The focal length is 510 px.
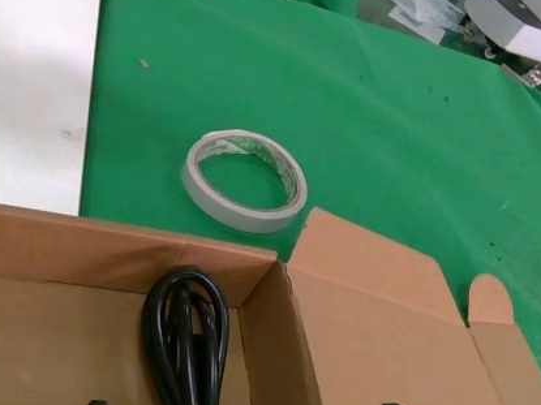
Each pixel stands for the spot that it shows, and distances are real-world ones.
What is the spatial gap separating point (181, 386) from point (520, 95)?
65.3 cm

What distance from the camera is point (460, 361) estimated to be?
1.124 ft

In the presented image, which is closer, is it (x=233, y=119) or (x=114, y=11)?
(x=233, y=119)

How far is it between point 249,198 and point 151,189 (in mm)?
74

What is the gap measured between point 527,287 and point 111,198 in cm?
34.7

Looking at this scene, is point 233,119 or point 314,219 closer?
point 314,219

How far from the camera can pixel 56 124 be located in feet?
1.14

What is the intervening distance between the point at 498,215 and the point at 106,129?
0.37 meters

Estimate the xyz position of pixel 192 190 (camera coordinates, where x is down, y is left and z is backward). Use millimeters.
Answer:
(-8, 54, -351)

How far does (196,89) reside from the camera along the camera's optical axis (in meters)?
0.44

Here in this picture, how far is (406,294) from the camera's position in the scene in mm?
343

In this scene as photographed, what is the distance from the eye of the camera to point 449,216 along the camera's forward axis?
1.533ft

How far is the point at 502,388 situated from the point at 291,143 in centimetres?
24.0

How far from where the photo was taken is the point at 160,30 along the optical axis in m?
0.48

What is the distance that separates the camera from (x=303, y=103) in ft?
1.62

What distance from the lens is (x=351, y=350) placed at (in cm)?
27.4

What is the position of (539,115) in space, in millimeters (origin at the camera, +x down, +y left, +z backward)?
(-113, -346, -701)

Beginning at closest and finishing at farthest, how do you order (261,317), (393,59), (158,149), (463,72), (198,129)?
1. (261,317)
2. (158,149)
3. (198,129)
4. (393,59)
5. (463,72)

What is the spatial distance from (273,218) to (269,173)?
2.51 inches

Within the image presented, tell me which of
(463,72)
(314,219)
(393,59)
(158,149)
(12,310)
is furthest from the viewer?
(463,72)

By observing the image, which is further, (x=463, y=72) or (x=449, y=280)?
(x=463, y=72)

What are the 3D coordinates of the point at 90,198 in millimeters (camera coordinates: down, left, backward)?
(-3, 116, -319)

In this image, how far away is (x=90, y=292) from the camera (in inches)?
10.64
